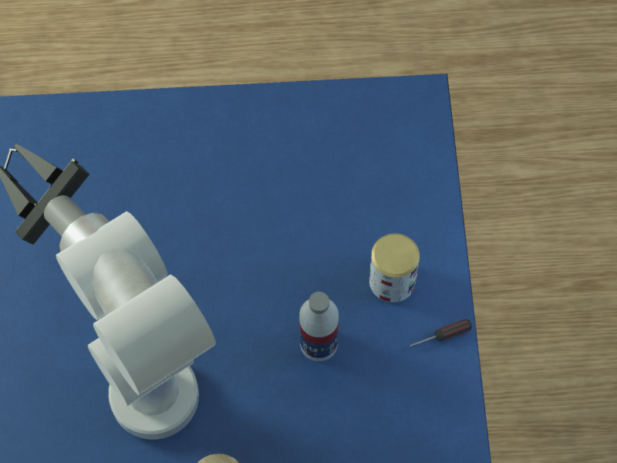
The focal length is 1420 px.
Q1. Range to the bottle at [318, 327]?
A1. About 2.11 m.

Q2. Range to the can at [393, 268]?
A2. About 2.17 m.

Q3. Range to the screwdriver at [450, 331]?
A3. About 2.23 m.

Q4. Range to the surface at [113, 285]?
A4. About 1.81 m.

